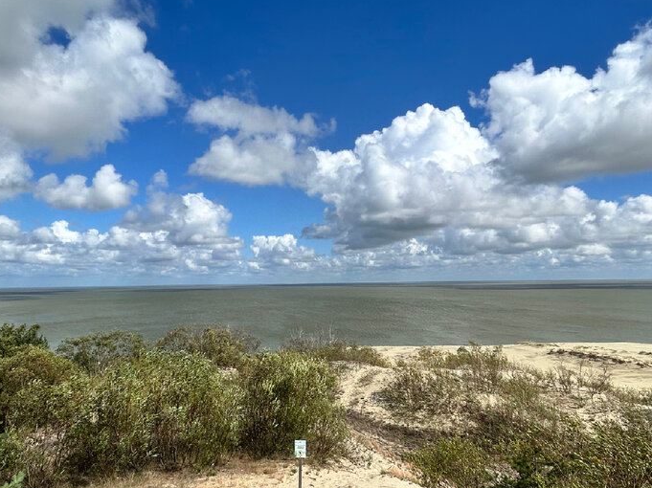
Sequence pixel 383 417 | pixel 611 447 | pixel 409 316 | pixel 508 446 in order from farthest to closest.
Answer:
pixel 409 316
pixel 383 417
pixel 508 446
pixel 611 447

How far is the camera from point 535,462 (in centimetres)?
714

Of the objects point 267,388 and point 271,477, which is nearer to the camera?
point 271,477

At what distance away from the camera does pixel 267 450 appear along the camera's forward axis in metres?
11.9

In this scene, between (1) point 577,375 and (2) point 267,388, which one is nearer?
(2) point 267,388

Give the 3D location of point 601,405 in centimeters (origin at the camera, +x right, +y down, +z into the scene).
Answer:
(1038, 629, 1576)

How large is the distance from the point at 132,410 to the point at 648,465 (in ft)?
35.0

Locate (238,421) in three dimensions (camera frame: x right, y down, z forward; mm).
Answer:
(-2487, 5195, 11736)

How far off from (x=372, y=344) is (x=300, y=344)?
35.8 feet

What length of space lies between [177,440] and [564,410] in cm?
1351

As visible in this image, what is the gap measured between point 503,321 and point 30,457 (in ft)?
192

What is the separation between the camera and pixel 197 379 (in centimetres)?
1199

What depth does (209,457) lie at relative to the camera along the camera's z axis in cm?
1068

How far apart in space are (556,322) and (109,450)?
58734mm

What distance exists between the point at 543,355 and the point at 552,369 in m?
6.28

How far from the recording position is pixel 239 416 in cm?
1193

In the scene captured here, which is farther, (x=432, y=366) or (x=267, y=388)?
(x=432, y=366)

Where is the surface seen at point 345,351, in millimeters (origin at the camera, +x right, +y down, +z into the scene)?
(1136, 6858, 25595)

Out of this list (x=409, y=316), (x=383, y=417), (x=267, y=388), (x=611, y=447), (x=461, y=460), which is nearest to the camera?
(x=611, y=447)

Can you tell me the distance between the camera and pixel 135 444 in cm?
1034

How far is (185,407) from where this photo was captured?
428 inches

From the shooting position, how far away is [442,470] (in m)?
8.25

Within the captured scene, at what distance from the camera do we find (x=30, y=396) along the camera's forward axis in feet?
37.0
